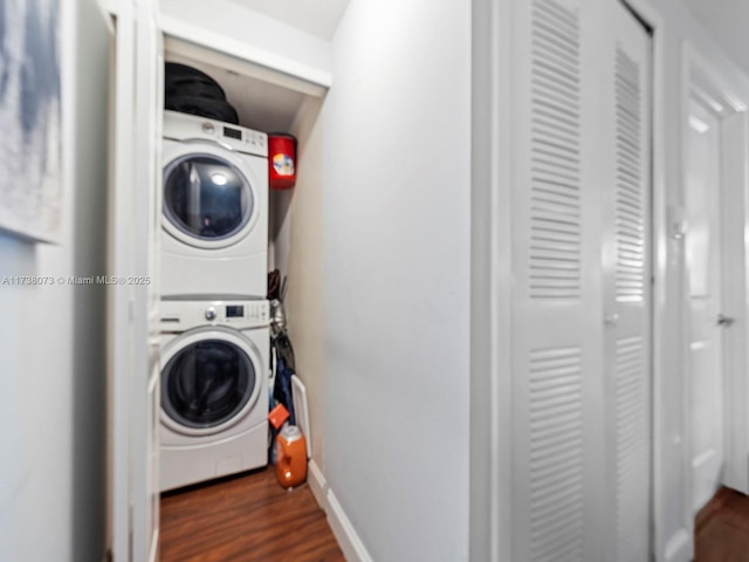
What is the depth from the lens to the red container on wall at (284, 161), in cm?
199.1
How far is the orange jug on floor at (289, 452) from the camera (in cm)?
165.5
